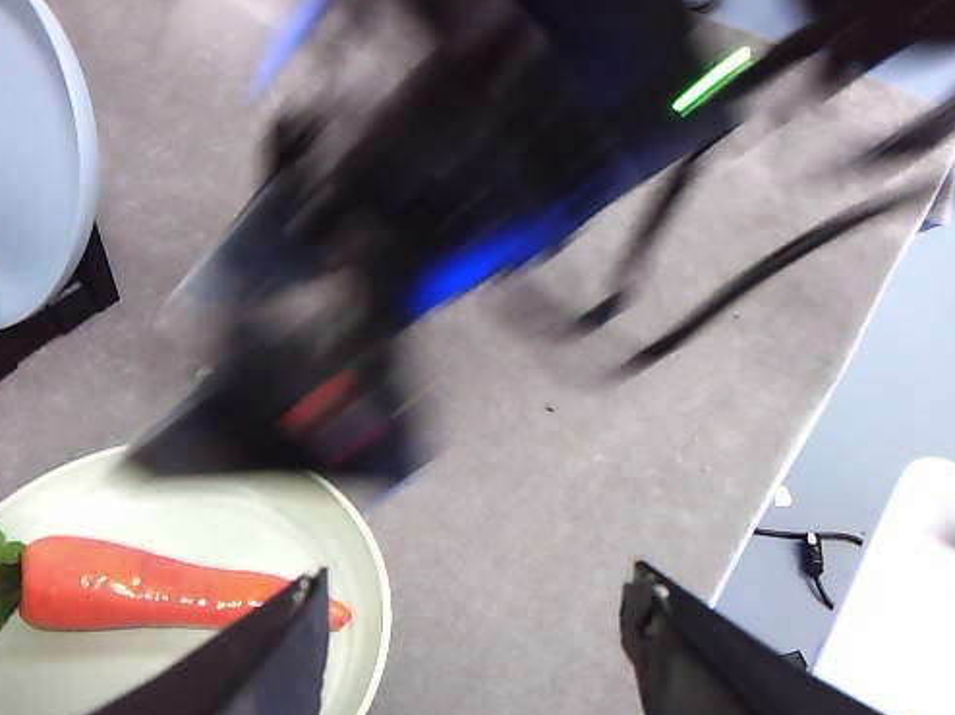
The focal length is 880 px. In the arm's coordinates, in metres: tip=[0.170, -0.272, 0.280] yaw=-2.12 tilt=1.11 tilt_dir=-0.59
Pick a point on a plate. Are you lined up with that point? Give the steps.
Plate: at (178, 503)
Spot straight below the gripper: below the image
Gap right in the image ≈ -0.132 m
Gap up in the image ≈ 0.202 m
Image right, in the arm's axes = (cos(yaw), sin(yaw)) = (cos(-2.12), sin(-2.12)) = (-0.522, -0.853)
Image up, in the arm's axes = (-sin(yaw), cos(yaw)) = (0.853, -0.522)
Move = gap right × image right + gap up × image up = -0.132 × (-0.522, -0.853) + 0.202 × (0.853, -0.522) = (0.241, 0.007) m
Goal = tip + move = (0.170, -0.272) + (0.241, 0.007) = (0.411, -0.265) m
Length of the move = √(0.241² + 0.007²) = 0.241 m
Lined up (within 0.02 m)? 0.241 ≥ 0.02, so no
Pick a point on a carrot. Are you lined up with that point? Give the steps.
Carrot: at (159, 586)
Spot straight below the gripper: below the image
Gap right in the image ≈ -0.127 m
Gap up in the image ≈ 0.151 m
Image right, in the arm's axes = (cos(yaw), sin(yaw)) = (cos(-2.12), sin(-2.12)) = (-0.522, -0.853)
Image up, in the arm's axes = (-sin(yaw), cos(yaw)) = (0.853, -0.522)
Move = gap right × image right + gap up × image up = -0.127 × (-0.522, -0.853) + 0.151 × (0.853, -0.522) = (0.195, 0.030) m
Goal = tip + move = (0.170, -0.272) + (0.195, 0.030) = (0.365, -0.242) m
Length of the move = √(0.195² + 0.030²) = 0.197 m
Lined up (within 0.02 m)? 0.197 ≥ 0.02, so no
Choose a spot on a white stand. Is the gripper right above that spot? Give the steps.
White stand: at (950, 611)
Spot straight below the gripper: below the image
Gap right in the image ≈ 0.247 m
Gap up in the image ≈ 0.160 m
Image right, in the arm's axes = (cos(yaw), sin(yaw)) = (cos(-2.12), sin(-2.12)) = (-0.522, -0.853)
Image up, in the arm's axes = (-sin(yaw), cos(yaw)) = (0.853, -0.522)
Move = gap right × image right + gap up × image up = 0.247 × (-0.522, -0.853) + 0.160 × (0.853, -0.522) = (0.008, -0.294) m
Goal = tip + move = (0.170, -0.272) + (0.008, -0.294) = (0.178, -0.566) m
Length of the move = √(0.008² + (-0.294)²) = 0.294 m
Lined up (within 0.02 m)? 0.294 ≥ 0.02, so no
